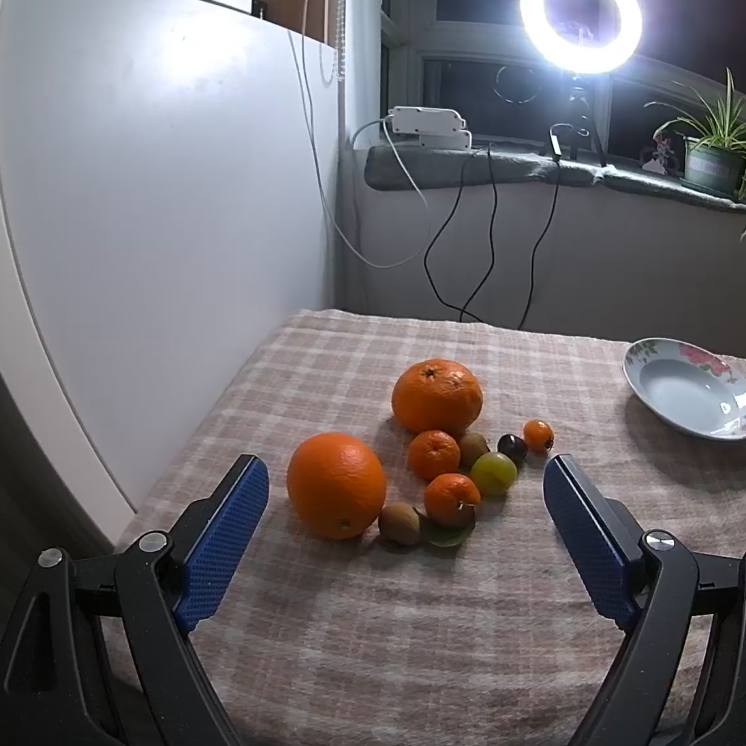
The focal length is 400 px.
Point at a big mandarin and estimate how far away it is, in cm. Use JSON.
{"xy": [335, 477], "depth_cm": 22.1}
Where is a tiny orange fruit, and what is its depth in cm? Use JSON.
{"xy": [451, 495], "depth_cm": 24.1}
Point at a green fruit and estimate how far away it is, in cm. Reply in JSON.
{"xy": [495, 471], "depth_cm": 26.6}
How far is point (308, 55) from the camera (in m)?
0.45
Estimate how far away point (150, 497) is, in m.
0.26
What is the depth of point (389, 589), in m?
0.21
